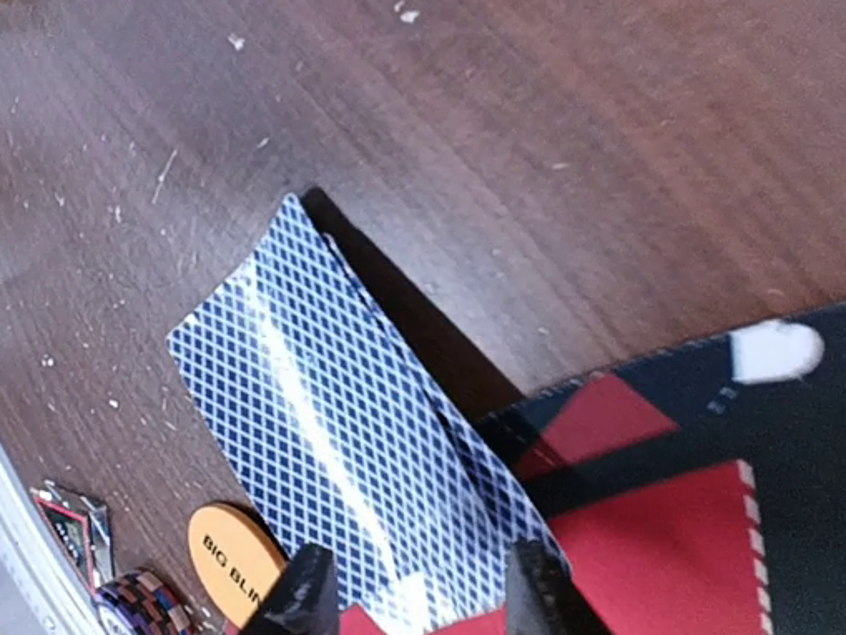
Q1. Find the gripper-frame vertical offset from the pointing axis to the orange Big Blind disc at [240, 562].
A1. 5.5cm down.

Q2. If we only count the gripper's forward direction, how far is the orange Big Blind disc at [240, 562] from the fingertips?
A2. 3.9cm.

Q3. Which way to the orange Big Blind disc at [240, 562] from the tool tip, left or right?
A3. Left.

